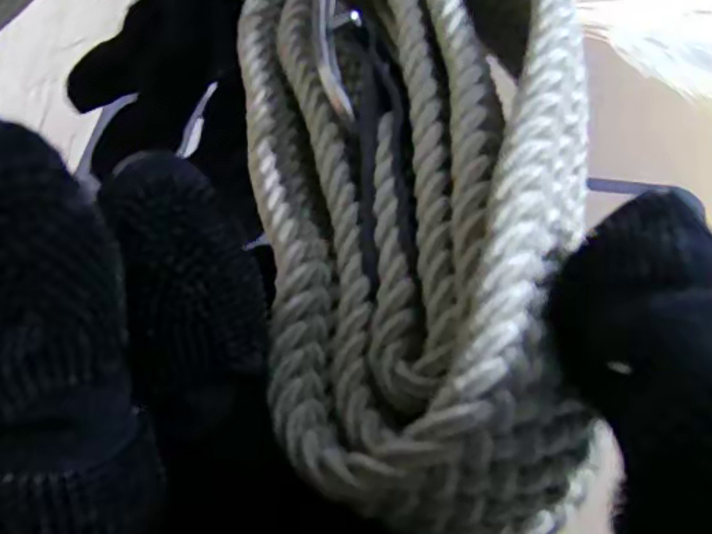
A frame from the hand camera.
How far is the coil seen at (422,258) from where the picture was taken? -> ~9.8 cm
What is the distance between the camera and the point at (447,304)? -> ~9.2 cm
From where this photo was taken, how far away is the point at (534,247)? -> ~9.0 cm
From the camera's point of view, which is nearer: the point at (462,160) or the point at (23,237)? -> the point at (23,237)
